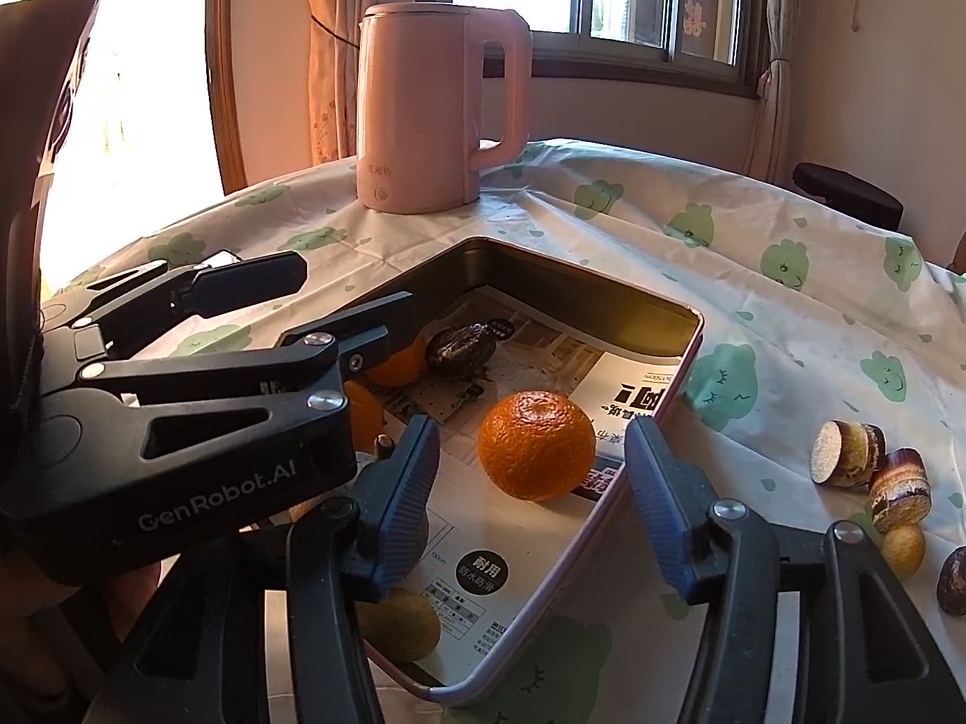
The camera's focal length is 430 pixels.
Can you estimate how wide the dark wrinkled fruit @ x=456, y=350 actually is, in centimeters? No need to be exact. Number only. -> 3
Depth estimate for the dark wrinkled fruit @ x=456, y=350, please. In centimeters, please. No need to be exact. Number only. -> 20
